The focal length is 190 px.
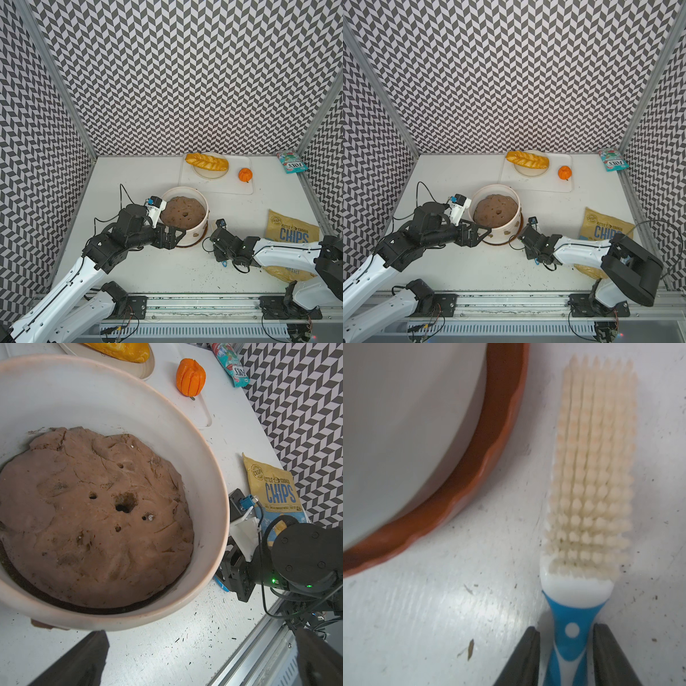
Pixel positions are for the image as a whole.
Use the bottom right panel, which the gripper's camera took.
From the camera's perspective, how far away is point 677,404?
8.9cm

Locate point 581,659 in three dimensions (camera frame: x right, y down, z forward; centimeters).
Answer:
(2.8, 5.6, 7.4)

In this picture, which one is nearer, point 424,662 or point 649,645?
point 649,645

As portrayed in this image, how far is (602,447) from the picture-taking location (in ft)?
0.271

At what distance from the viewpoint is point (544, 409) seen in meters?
0.102

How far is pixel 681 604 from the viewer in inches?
3.24

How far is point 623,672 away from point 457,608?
8.1 cm

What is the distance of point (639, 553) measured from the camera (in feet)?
0.292

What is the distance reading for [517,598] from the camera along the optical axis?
98mm

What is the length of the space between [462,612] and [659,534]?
0.109m

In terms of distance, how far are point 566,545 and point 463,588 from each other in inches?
2.34

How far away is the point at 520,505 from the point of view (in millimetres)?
101

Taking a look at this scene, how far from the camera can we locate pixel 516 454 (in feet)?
0.339

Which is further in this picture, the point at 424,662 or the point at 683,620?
the point at 424,662

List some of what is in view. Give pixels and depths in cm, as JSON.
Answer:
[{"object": "brush", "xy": [590, 476], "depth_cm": 8.2}]

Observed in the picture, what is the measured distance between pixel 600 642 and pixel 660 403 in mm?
115

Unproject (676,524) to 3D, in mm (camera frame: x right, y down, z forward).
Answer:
(85, 4, 86)
